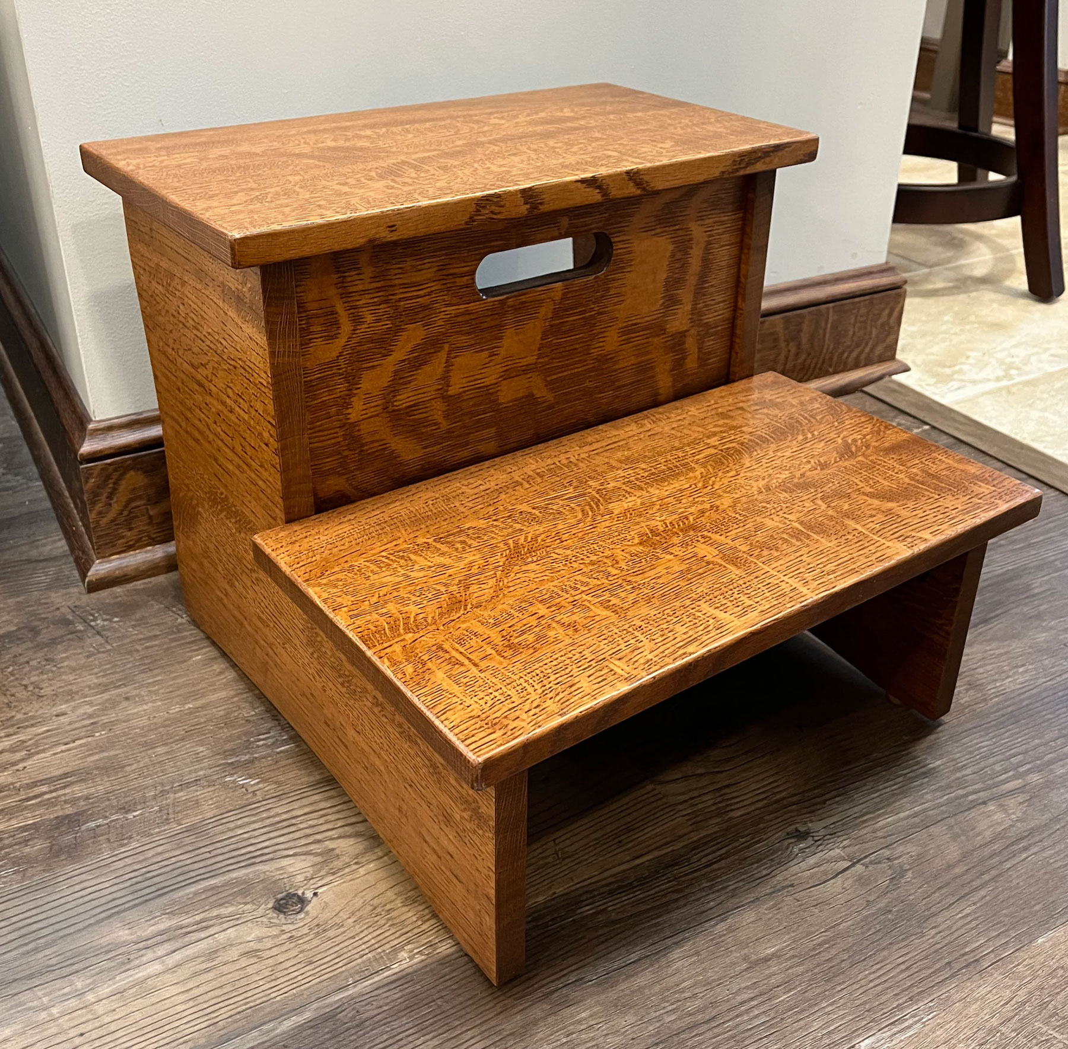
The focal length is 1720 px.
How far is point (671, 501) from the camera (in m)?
1.011
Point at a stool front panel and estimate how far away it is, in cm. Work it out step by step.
Location: (518, 344)
Edges: (307, 401), (742, 264)
Apparent span = √((742 − 307)² + (401 − 264)²) = 456 px
Physical span ≈ 27.7 cm
Depth = focal length × physical span / apparent span = 1720 × 27.7 / 456 = 104.5 cm
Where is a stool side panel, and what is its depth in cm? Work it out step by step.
Location: (272, 625)
Edges: (127, 213), (490, 978)
Apparent span = √((490 − 127)² + (978 − 213)²) = 847 px
Physical span ≈ 49.8 cm
Depth = focal length × physical span / apparent span = 1720 × 49.8 / 847 = 101.1 cm
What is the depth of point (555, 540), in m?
0.975
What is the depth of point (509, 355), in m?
1.046
